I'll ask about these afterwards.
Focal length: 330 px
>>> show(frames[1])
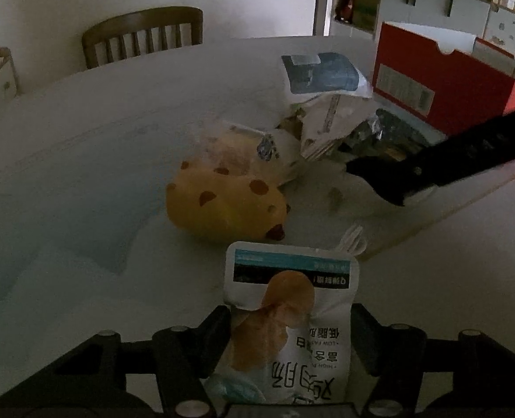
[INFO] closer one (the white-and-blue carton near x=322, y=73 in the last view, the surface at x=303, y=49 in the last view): the white-and-blue carton near x=322, y=73 in the last view
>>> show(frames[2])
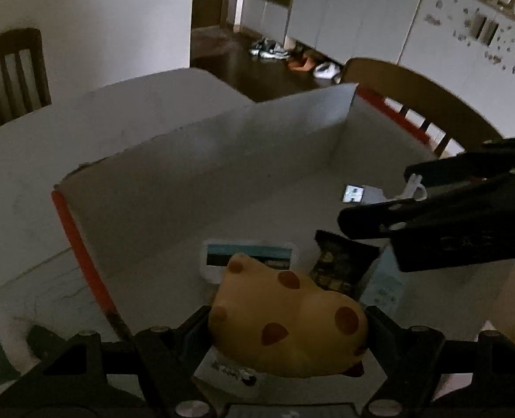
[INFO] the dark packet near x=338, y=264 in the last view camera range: 251 mm
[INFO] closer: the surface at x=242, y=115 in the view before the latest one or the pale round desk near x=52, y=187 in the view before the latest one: the pale round desk near x=52, y=187 in the view before the latest one
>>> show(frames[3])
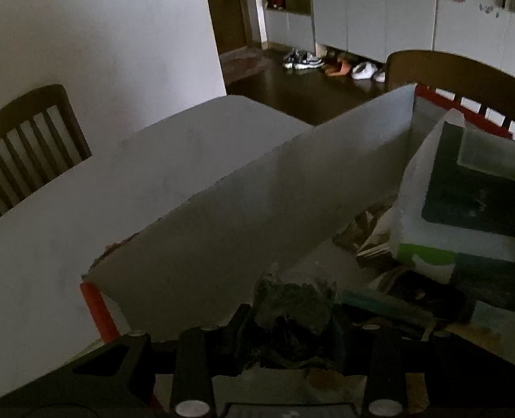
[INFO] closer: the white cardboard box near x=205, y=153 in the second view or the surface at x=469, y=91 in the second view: the white cardboard box near x=205, y=153 in the second view
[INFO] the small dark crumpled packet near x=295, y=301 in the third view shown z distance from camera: 128 mm
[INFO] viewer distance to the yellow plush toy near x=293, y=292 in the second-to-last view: 115 mm
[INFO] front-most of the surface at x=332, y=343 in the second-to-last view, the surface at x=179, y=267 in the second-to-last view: the surface at x=332, y=343 in the second-to-last view
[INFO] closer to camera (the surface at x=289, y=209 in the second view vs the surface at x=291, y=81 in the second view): the surface at x=289, y=209 in the second view
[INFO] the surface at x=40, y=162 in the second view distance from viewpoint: 331 mm
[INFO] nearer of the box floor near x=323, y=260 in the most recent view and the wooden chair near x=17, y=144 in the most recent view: the box floor
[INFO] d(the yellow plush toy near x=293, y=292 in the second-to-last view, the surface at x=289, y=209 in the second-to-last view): 204 mm
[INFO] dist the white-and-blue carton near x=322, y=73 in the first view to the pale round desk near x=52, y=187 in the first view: 296 mm
